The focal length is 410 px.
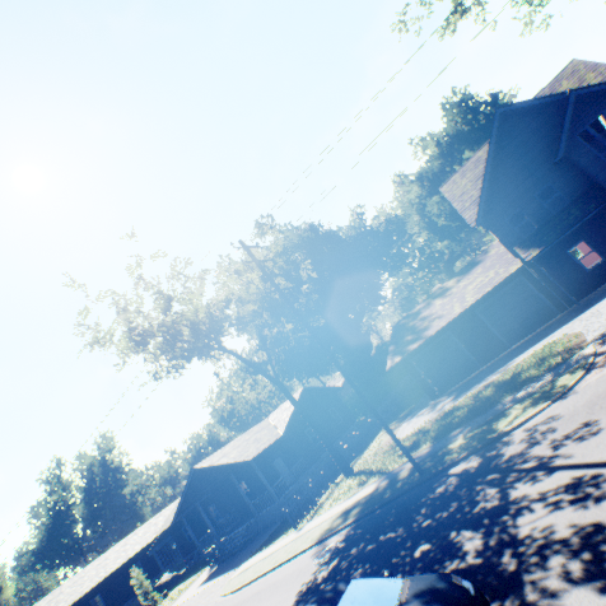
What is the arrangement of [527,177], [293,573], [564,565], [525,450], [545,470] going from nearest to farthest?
[564,565]
[545,470]
[525,450]
[293,573]
[527,177]

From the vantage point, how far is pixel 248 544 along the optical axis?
30058mm

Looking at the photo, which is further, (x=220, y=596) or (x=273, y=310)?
(x=273, y=310)

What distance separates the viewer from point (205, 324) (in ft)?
88.0

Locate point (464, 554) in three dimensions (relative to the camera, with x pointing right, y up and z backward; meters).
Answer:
(3.46, -5.39, -9.27)

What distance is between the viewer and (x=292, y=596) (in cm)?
1448

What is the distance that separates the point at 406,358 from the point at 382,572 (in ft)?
61.0

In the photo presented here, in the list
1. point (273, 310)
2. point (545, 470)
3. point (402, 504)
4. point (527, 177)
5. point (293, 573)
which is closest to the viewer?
point (545, 470)

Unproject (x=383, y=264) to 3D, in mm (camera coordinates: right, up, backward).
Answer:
(12219, 6104, -62157)

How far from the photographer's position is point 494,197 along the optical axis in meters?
24.8

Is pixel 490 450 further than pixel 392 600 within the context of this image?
Yes

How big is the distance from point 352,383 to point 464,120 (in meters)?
58.8

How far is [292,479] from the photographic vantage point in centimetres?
3193

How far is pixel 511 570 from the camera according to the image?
25.4 ft

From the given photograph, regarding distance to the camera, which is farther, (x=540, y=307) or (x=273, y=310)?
(x=273, y=310)

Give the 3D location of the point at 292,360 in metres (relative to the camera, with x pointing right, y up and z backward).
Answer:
(-1.37, -6.85, -49.82)

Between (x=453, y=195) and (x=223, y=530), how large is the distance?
33.5 m

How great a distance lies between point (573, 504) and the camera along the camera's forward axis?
8098mm

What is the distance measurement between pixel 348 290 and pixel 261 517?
3430 cm

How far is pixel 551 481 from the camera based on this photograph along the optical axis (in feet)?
30.6

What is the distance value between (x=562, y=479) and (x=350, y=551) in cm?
794

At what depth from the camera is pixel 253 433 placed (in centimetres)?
3680

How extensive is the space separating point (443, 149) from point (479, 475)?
62.1 meters
